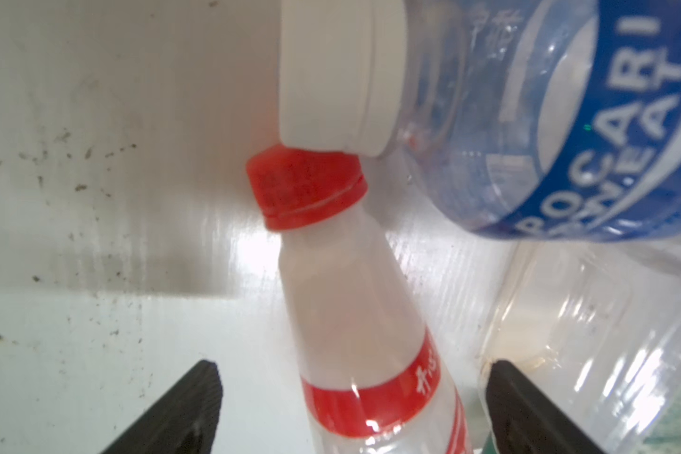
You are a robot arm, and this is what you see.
To aim straight at the red cap, how far up or down in the end effector's frame should the gripper travel?
A. 5.7cm up
B. 5.7cm down
A.
Please report the left/right offset of the red cap from the gripper. Answer in cm.
1.1cm to the left
How far to the left or right of where the gripper is pointing is the bottle near (379, 391)? Answer in cm.
0.6cm to the right
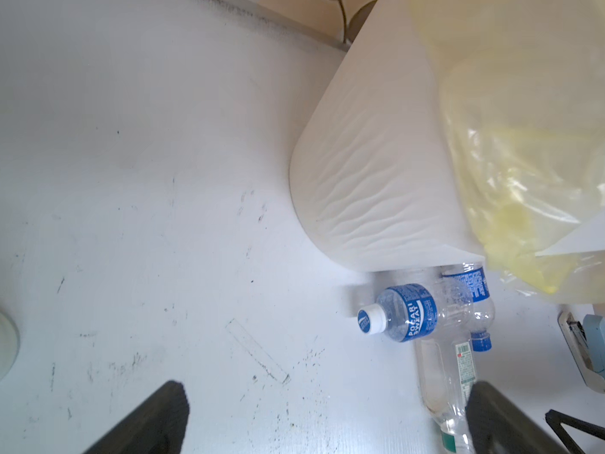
Please report the left/right offset of the bottle near (410, 308) from the gripper.
A. 9.5cm to the right
B. 9.5cm to the left
A.
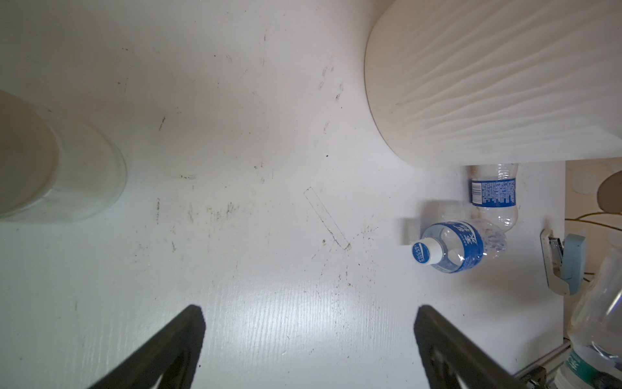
Please report the left/right offset of the bottle near (454, 245) from the gripper.
A. 18.5cm to the left
B. 18.5cm to the right
B.
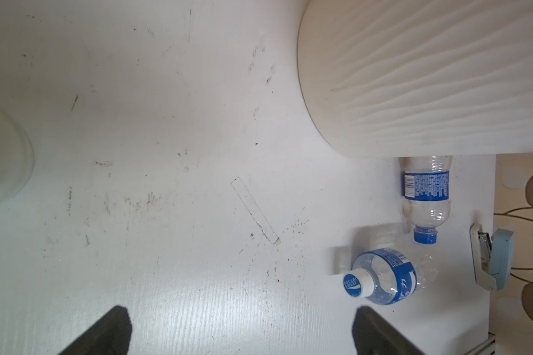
Please report the left/right offset of the bottle near (427, 204) from the gripper.
A. 28.2cm to the left
B. 28.2cm to the right
B.
